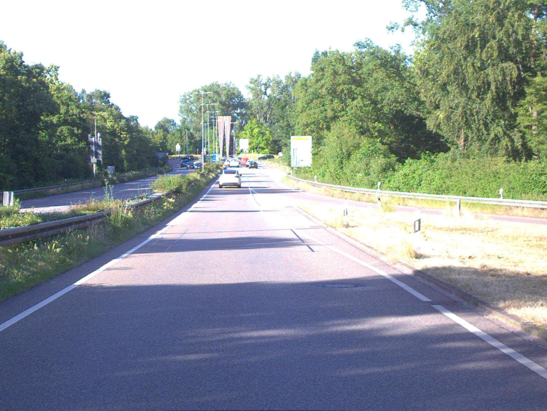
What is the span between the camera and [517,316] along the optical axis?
13.4 m

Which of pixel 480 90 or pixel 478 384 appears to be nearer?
pixel 478 384

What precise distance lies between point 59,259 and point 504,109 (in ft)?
190

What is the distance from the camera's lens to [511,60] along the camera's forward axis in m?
74.9

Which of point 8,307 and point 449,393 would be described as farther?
point 8,307

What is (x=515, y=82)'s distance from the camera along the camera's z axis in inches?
2867

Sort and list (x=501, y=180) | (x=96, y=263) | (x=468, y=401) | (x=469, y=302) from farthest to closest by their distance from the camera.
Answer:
(x=501, y=180)
(x=96, y=263)
(x=469, y=302)
(x=468, y=401)

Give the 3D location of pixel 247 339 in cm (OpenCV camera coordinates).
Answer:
(-26, 133, 1171)

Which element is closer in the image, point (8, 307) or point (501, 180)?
point (8, 307)

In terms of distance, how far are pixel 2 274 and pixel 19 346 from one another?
6320 mm

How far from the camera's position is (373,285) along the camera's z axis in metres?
18.1

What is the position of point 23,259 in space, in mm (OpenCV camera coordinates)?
(-4413, 942, 20566)

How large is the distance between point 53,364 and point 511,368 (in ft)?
12.8

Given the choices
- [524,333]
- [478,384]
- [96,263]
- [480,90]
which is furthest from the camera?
[480,90]

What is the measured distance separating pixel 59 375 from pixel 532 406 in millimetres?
3729

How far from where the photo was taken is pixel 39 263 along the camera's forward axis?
2028cm

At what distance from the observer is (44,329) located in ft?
40.6

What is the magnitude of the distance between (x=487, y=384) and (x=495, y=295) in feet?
21.2

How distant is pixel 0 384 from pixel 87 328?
3323 millimetres

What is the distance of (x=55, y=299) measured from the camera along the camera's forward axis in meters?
15.6

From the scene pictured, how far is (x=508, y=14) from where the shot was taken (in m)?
73.5

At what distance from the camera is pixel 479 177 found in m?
67.2

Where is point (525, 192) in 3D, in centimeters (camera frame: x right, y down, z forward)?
(1321, -68, 6167)
